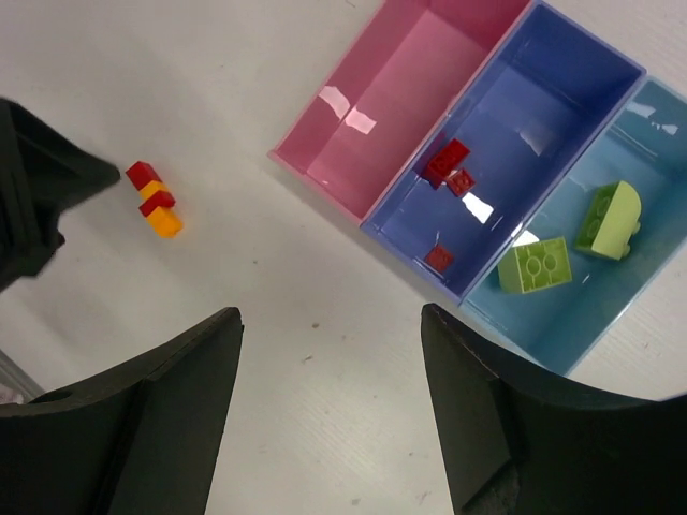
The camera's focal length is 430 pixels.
The gap from the gripper tips to the blue bin at pixel (554, 85) is around 256 millimetres.
Ignoring sideways offset, the small red lego at pixel (440, 258) is ahead of the fingertips along the gripper's pointing direction by 123 millimetres.
Only counting the approach direction, the pink bin at pixel (421, 50) is forward of the fingertip plane by 241 millimetres.
Centering the tool tip on the small red lego at pixel (440, 258) calls for a sideways translation of 76 millimetres to the right.
Compared with the fingertips, the pink bin at pixel (421, 50) sits off to the side by 63 millimetres to the right.
